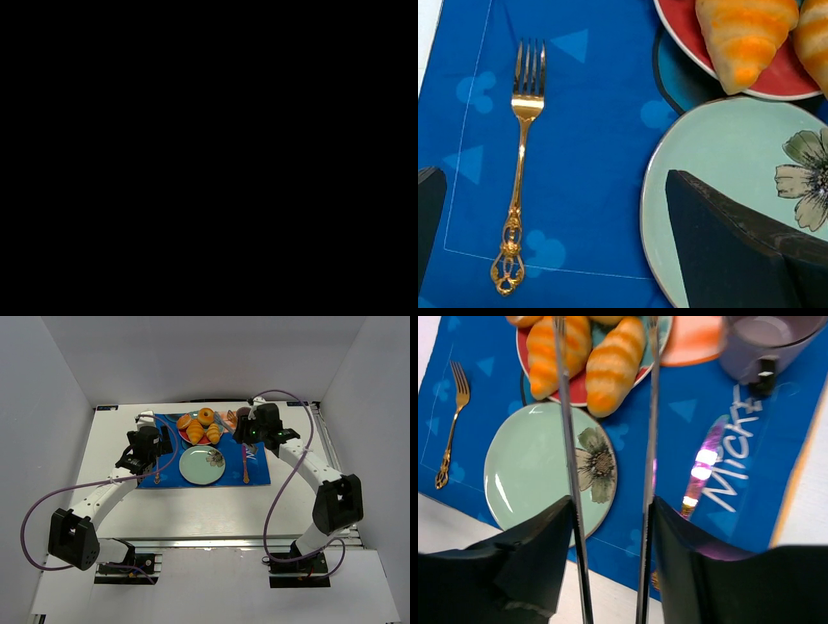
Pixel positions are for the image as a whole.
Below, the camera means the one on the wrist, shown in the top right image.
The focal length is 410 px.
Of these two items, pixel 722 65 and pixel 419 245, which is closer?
pixel 419 245

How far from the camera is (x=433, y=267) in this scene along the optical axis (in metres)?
0.301

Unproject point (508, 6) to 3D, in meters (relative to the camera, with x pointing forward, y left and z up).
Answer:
(0.346, 0.102, 0.131)

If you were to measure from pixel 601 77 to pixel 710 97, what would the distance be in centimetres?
9.8

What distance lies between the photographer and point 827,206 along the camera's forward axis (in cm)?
36.8

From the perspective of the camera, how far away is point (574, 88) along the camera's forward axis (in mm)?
347

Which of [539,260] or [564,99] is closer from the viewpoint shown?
[539,260]

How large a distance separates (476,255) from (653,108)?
189mm

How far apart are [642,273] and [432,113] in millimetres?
214

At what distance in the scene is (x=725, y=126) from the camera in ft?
1.170

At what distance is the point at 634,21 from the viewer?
367 mm

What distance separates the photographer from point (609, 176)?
13.42 inches

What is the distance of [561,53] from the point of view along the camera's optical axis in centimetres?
35.0

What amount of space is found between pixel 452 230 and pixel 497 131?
0.283 feet

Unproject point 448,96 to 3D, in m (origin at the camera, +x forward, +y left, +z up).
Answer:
(0.324, 0.145, 0.048)

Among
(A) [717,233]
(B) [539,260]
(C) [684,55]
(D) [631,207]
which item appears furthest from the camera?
(C) [684,55]

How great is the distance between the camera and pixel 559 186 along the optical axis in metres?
0.332
